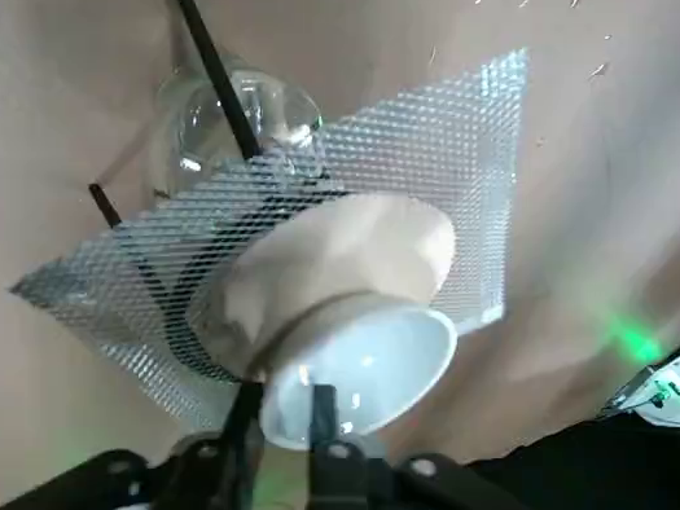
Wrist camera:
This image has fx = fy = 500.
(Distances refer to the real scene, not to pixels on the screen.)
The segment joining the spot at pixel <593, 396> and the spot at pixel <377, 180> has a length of 1.02 m.
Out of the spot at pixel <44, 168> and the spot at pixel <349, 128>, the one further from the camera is the spot at pixel <44, 168>.
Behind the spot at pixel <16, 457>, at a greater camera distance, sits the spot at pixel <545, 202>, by 0.07 m.
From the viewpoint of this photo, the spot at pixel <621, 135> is 0.40 m away.
